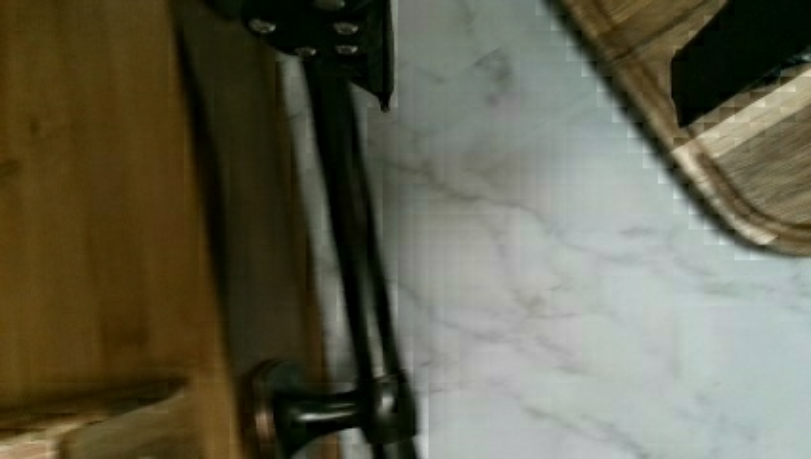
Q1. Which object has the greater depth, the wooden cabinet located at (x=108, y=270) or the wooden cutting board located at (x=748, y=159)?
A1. wooden cutting board

